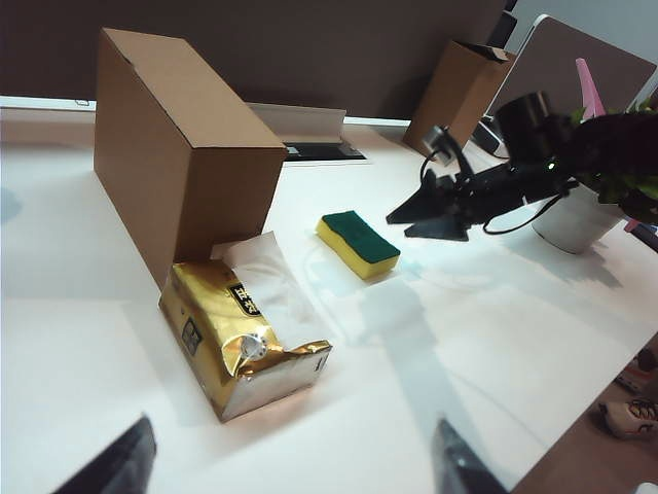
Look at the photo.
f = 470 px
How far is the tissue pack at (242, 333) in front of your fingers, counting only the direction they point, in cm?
23.4 centimetres.
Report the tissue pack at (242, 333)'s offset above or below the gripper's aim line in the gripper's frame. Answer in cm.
16.6 centimetres down.
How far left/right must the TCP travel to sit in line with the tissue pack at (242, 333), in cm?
7.1 centimetres left.
